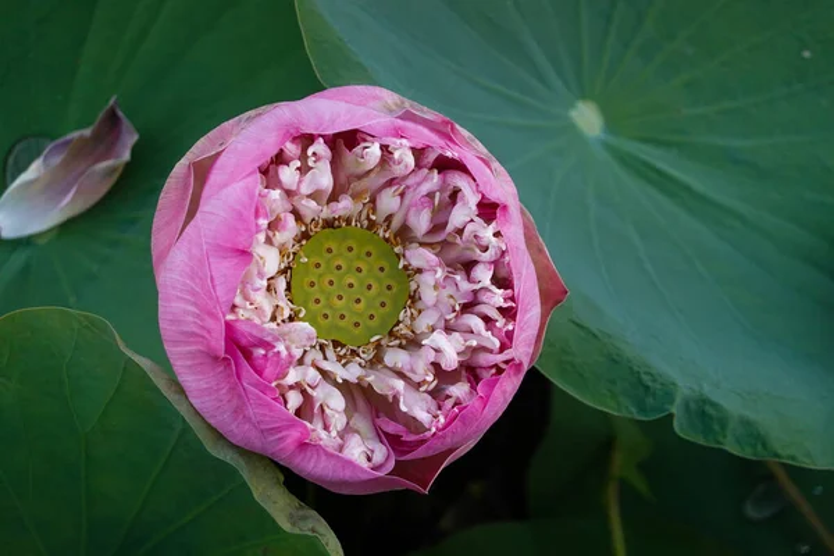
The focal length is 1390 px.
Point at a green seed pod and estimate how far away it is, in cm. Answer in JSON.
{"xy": [349, 285], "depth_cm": 37.0}
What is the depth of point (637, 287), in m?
0.409
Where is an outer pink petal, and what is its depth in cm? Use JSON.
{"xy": [207, 310], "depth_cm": 32.0}
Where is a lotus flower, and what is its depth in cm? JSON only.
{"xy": [350, 287], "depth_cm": 37.0}
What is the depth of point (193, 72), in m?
0.421
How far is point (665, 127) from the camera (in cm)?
42.8
